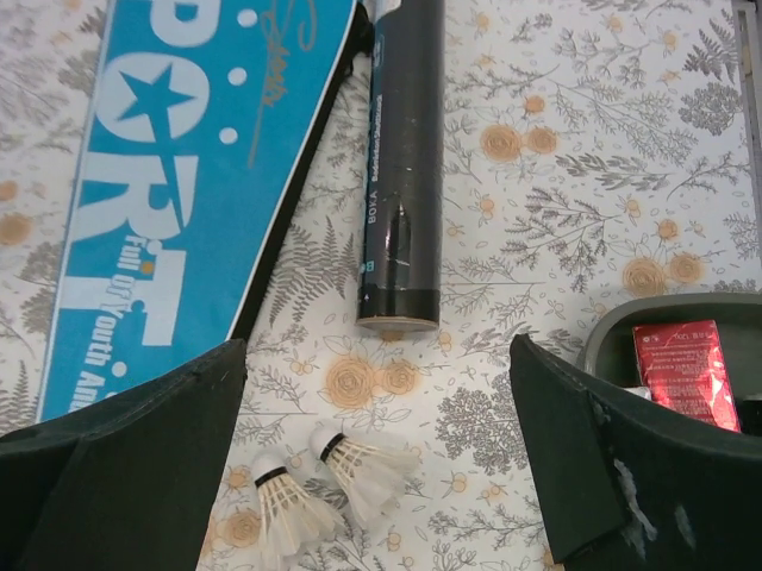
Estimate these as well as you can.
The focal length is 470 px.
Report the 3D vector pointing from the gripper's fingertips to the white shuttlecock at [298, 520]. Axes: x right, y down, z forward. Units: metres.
(-0.057, 0.143, 0.179)
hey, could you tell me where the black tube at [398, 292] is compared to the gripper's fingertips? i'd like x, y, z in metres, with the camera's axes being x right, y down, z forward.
(0.014, -0.018, 0.197)
